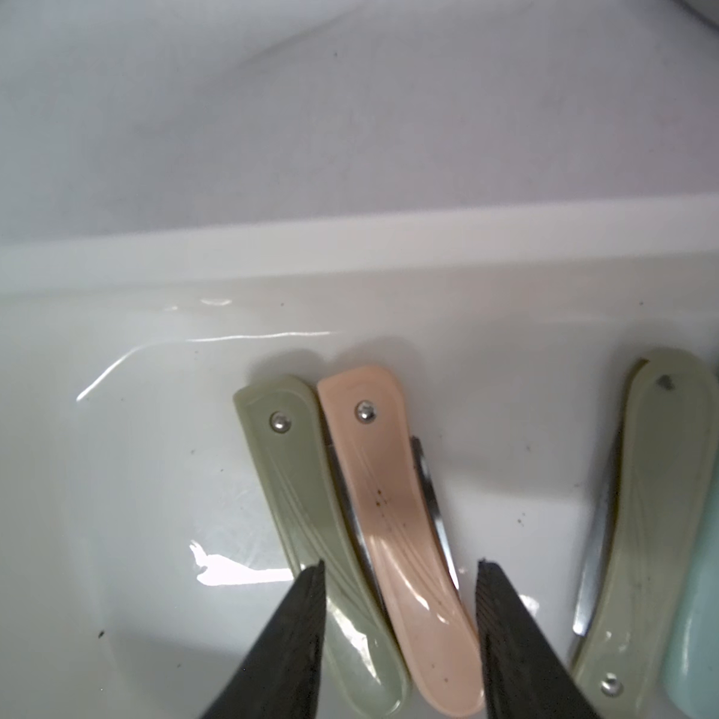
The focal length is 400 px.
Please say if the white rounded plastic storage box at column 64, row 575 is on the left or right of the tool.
left
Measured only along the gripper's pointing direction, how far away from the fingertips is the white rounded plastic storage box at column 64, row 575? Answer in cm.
2.3
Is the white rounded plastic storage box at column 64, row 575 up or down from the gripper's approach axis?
down
